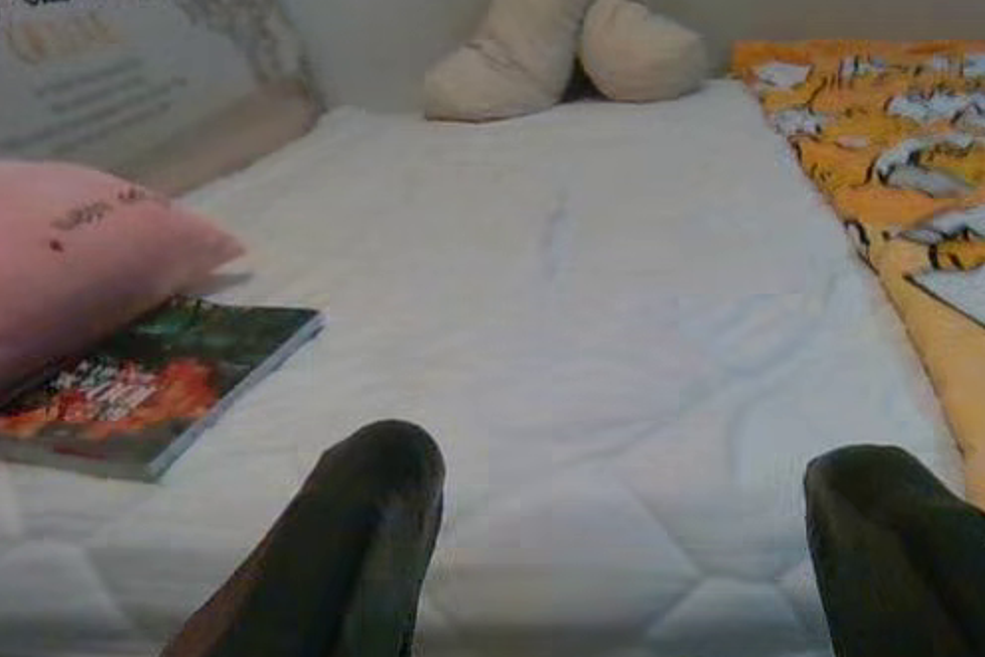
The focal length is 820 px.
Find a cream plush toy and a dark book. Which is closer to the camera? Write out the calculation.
Cream plush toy: at (570, 22), depth ≈ 127.9 cm
Dark book: at (143, 386), depth ≈ 54.3 cm
Depths: 54.3 < 127.9
Answer: dark book
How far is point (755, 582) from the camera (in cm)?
40.2
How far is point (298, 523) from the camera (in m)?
0.076
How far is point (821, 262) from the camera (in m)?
0.647
